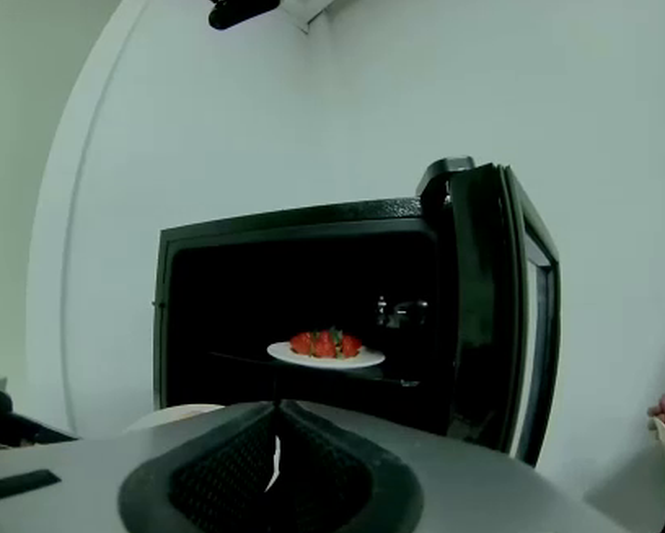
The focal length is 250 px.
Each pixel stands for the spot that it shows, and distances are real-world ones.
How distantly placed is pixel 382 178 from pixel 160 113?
2.762 ft

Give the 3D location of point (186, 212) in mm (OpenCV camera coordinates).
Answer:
(-450, -176, 677)

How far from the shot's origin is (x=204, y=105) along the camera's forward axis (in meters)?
0.75

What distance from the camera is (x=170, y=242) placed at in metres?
0.28

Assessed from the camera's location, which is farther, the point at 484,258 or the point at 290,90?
the point at 290,90

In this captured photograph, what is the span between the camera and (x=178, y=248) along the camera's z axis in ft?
0.91

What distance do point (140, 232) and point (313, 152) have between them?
2.964ft

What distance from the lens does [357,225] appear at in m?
0.23

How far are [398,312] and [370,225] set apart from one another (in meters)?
0.09

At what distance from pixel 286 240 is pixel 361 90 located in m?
1.15

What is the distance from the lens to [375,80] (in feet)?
3.26

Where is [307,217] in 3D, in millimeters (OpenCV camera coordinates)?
(-24, -48, 240)

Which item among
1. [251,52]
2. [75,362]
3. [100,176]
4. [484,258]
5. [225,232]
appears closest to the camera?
[484,258]

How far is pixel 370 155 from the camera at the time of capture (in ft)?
3.29

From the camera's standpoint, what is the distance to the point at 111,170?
1.638ft

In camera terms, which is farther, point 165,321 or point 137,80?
point 137,80

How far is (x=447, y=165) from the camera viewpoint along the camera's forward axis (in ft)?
0.57

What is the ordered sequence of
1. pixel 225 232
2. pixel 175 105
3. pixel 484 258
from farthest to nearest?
1. pixel 175 105
2. pixel 225 232
3. pixel 484 258

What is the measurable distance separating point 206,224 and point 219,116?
2.585ft

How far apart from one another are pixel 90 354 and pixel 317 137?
1.28 metres

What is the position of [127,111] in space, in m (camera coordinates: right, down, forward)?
(-0.606, -0.503, 0.532)

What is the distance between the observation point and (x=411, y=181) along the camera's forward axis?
35.31 inches

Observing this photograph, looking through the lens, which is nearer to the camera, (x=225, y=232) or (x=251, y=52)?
(x=225, y=232)
